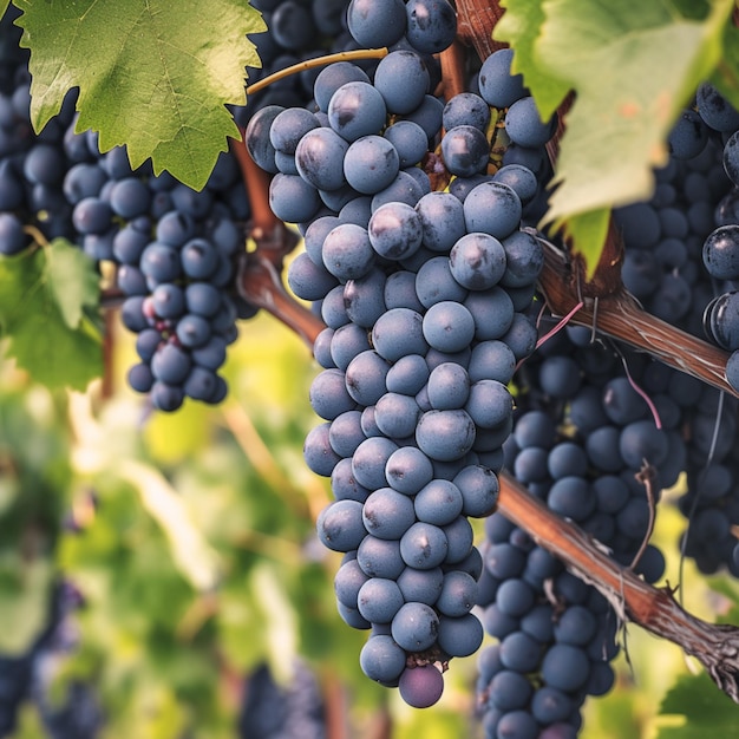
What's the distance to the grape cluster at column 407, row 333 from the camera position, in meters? The grape cluster at column 407, row 333 sits about 0.365 meters away.
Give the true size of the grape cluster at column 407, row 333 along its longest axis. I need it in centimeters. Roughly 17.2 centimeters.
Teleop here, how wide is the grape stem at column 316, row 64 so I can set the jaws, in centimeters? Somewhere near 0.2 centimeters.
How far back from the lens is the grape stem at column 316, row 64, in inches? Estimated at 16.1 inches.
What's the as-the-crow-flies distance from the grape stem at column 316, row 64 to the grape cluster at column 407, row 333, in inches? 3.5 inches or so.
